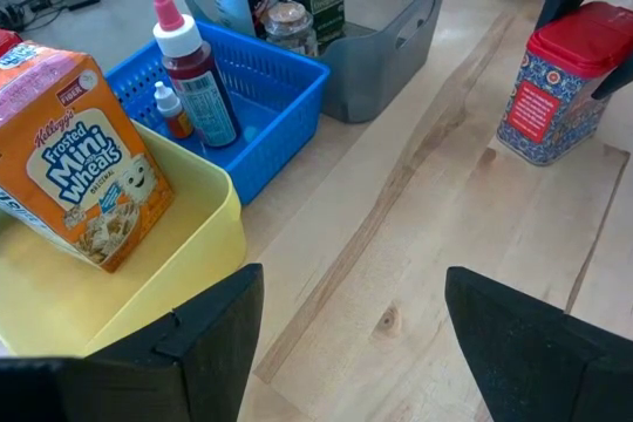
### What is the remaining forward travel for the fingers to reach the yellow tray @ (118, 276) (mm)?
127 mm

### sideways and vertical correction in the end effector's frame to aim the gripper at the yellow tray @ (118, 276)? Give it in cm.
Left: 14.6 cm / down: 7.0 cm

